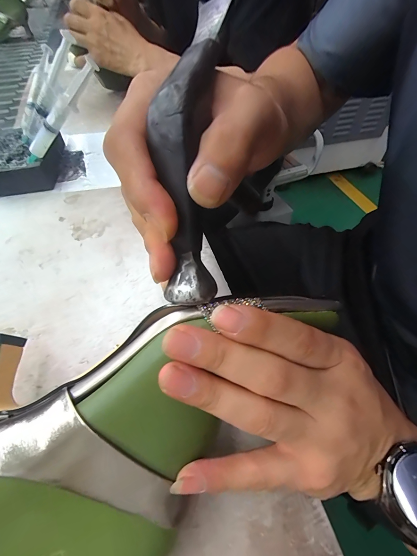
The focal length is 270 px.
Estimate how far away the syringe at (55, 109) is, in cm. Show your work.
Opposite edges: (89, 56), (28, 163)
Real size ≈ 14.3 cm
Size in pixels = sqrt((89 - 28)^2 + (163 - 56)^2) = 123 px
Depth = focal length * real size / size in pixels = 270 * 14.3 / 123 = 31.4 cm
